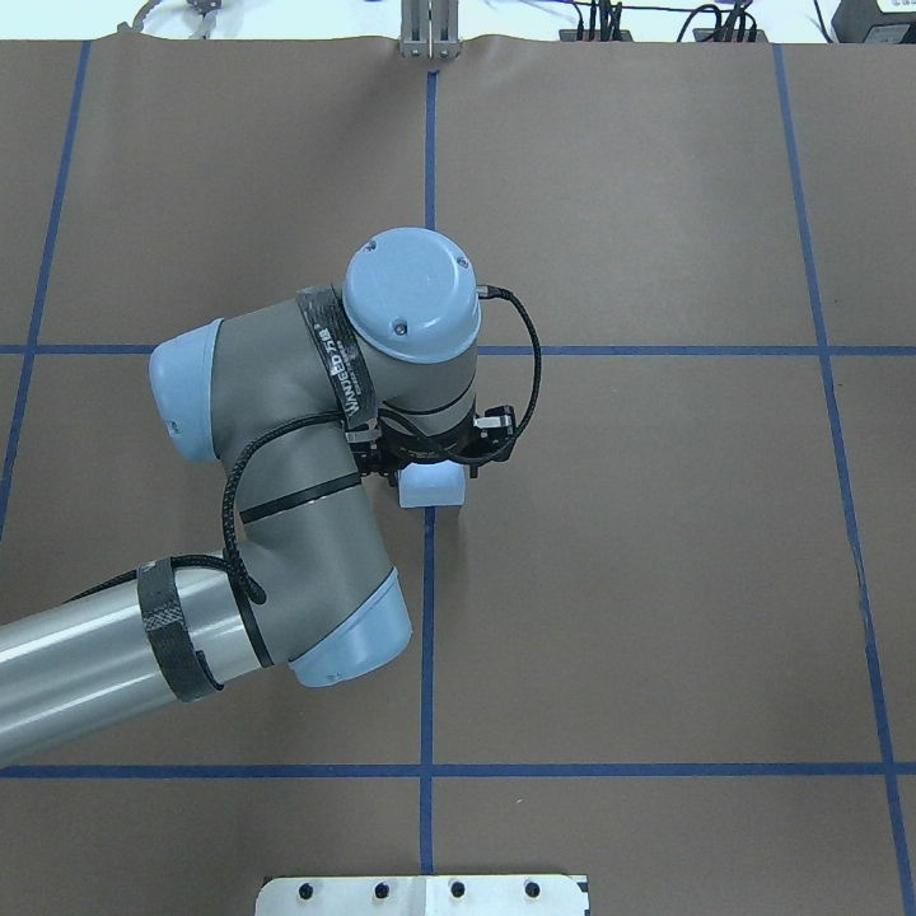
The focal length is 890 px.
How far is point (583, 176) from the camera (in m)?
0.978
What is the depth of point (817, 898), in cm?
72.8
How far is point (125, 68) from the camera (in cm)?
101.1
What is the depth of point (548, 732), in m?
0.769
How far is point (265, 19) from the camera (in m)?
1.194
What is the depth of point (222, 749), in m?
0.763
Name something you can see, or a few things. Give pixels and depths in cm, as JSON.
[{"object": "aluminium frame post", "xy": [429, 28], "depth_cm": 99.2}]
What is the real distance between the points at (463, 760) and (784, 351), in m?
0.510
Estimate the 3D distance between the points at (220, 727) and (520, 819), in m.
0.268
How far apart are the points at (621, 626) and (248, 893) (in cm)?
38.3
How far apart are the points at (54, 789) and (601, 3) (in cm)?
106.5
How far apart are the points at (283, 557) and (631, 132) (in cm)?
71.3
